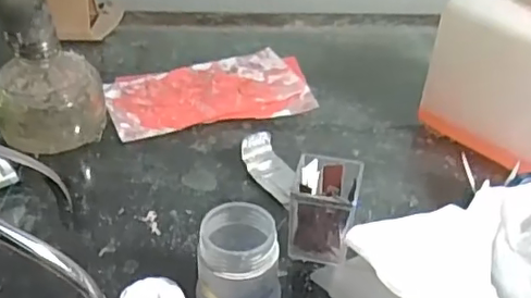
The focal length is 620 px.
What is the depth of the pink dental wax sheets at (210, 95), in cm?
47.4
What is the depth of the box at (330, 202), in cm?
33.8
